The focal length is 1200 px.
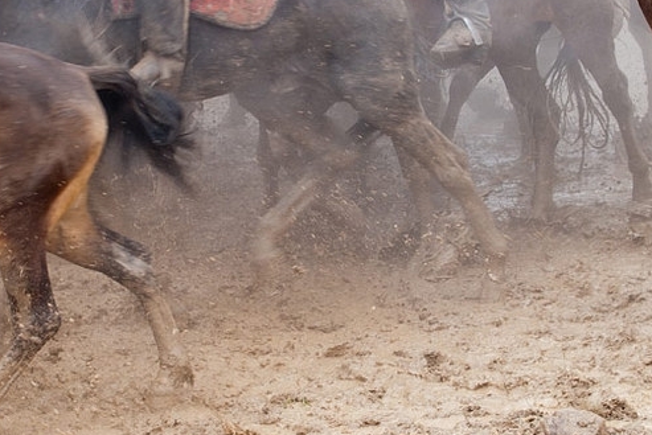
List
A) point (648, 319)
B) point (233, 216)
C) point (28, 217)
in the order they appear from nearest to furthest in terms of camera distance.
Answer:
point (28, 217) → point (648, 319) → point (233, 216)

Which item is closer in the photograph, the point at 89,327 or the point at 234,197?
the point at 89,327

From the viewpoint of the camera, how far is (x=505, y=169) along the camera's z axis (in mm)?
9662

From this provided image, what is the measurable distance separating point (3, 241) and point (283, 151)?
3517 millimetres

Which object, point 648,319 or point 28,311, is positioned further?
point 648,319

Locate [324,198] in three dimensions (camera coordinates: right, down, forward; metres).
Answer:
(-0.01, -0.11, 7.38)

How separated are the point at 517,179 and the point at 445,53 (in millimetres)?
2095

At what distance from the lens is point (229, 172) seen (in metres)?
8.56

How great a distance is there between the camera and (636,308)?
243 inches

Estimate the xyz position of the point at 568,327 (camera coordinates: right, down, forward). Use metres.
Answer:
(1.21, 0.55, 6.00)

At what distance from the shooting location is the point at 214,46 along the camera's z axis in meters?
6.50

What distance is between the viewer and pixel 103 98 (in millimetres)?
5123

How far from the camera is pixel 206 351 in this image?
5.81 metres

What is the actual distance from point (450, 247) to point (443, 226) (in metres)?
0.24

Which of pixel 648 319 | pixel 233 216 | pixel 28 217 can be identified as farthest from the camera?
pixel 233 216

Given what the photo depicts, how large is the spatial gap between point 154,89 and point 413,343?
1.80 meters

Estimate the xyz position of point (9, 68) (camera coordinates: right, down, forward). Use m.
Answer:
(-1.24, -0.59, 4.70)

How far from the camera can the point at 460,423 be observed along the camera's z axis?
4.56m

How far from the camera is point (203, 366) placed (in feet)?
18.2

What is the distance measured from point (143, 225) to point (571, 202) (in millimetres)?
3270

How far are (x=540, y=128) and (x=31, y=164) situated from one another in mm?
4734

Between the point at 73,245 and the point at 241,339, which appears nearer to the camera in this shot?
the point at 73,245

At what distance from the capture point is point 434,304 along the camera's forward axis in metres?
6.60
